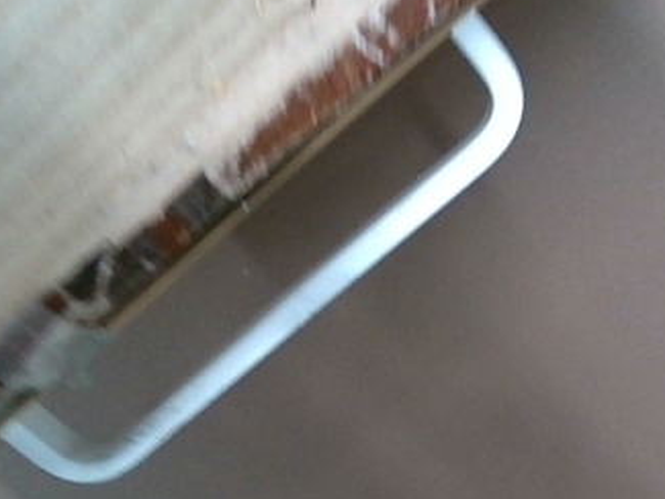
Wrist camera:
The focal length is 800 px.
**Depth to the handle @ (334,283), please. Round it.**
around 21cm

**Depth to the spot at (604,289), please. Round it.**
around 32cm

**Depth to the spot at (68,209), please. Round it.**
around 24cm

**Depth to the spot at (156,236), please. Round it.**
around 18cm

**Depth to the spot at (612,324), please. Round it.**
around 33cm

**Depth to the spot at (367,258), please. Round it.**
around 21cm

